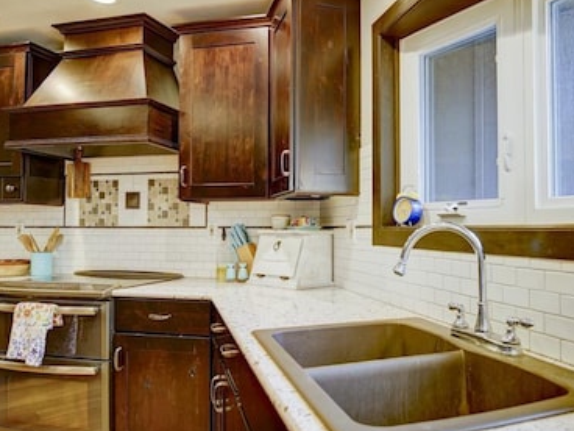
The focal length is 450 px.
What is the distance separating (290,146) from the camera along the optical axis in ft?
6.85

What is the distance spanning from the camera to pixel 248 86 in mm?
2501

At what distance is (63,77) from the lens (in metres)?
2.82

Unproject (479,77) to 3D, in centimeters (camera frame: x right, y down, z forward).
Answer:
(70, -50, 155)

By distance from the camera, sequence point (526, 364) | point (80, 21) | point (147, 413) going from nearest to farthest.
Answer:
point (526, 364)
point (147, 413)
point (80, 21)

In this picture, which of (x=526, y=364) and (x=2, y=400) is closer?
(x=526, y=364)

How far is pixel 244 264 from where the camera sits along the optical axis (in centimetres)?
279

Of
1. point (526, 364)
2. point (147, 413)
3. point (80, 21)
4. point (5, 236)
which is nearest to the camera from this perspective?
point (526, 364)

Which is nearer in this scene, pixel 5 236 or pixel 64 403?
pixel 64 403

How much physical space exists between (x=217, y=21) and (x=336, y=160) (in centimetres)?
110

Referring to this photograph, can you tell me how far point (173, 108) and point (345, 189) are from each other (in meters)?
1.21

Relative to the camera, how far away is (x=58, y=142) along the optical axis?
2.73m

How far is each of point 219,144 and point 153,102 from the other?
1.31ft

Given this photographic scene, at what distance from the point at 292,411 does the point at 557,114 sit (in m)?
1.06

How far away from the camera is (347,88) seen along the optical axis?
2131mm

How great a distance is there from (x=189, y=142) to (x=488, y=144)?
167cm

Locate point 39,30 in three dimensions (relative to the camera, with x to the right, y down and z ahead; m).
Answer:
(-1.51, -1.16, 3.14)

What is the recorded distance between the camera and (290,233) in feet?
7.86

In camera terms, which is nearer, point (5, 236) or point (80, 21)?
point (80, 21)

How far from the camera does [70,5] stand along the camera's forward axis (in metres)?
2.75

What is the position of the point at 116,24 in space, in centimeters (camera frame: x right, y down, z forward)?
(-94, -108, 277)

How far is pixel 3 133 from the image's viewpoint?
3.16 metres

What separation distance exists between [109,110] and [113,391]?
4.80ft
